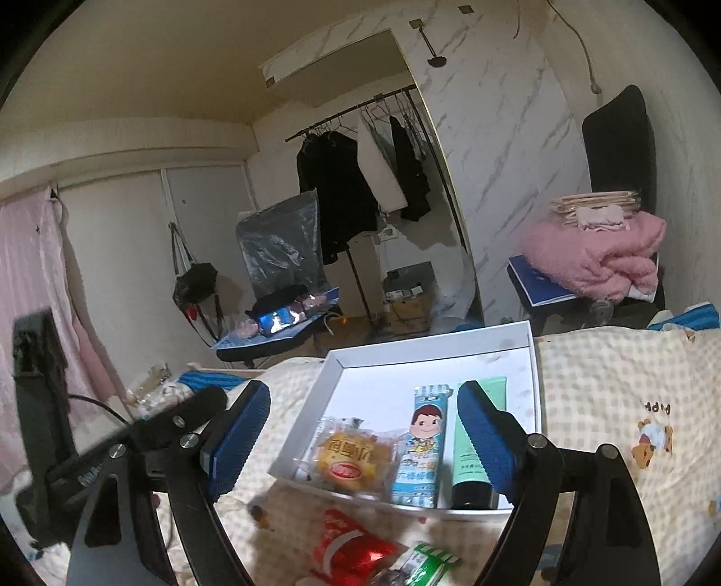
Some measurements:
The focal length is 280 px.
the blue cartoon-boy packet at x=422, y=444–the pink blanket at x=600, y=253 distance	50.0 centimetres
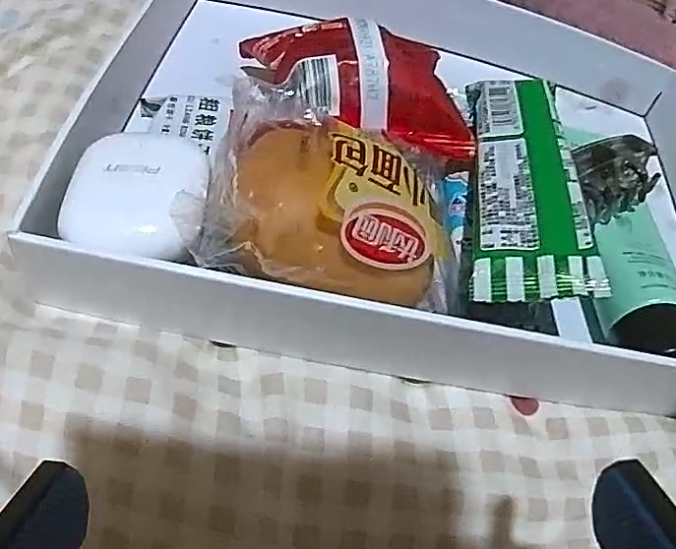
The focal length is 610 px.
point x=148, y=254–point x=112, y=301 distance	2.0 centimetres
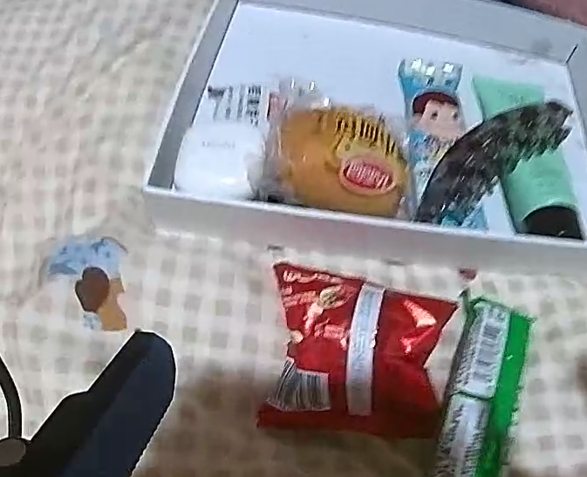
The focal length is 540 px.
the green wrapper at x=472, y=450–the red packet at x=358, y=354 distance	6.7 centimetres
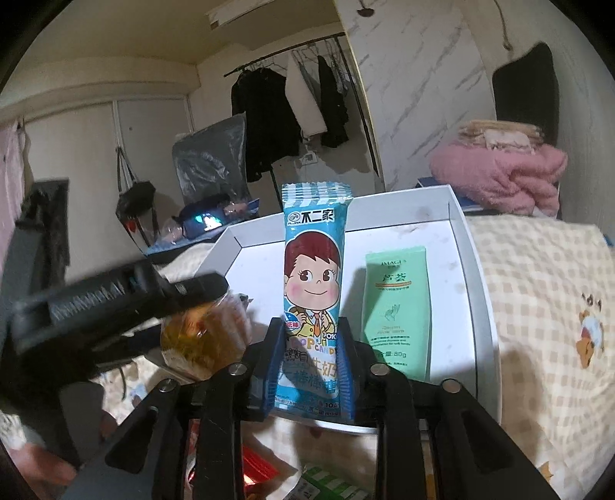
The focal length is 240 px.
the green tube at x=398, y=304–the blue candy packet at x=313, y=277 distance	6.4 centimetres
